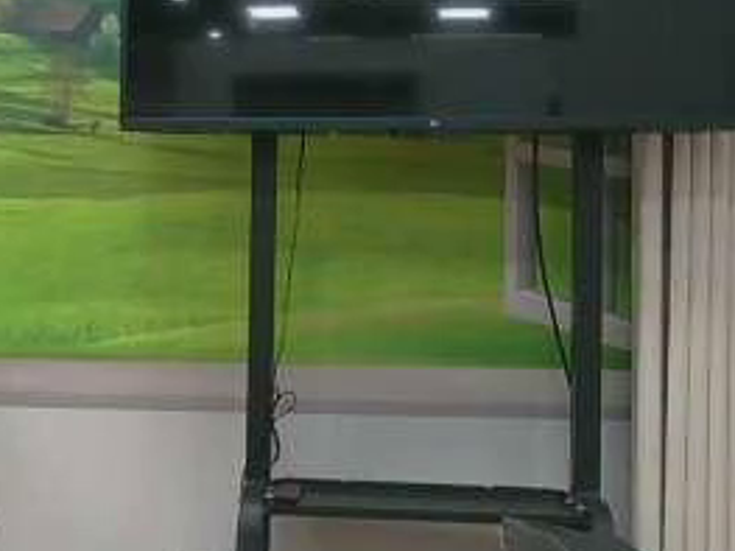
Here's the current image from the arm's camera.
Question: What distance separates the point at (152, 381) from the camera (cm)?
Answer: 188.9 cm

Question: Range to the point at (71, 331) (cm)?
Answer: 188.4 cm

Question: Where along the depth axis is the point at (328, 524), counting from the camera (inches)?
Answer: 74.8 in

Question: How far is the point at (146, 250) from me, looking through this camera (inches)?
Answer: 74.6 in

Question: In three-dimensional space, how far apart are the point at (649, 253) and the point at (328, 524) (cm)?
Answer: 69.3 cm

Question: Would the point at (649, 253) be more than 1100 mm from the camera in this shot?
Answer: Yes

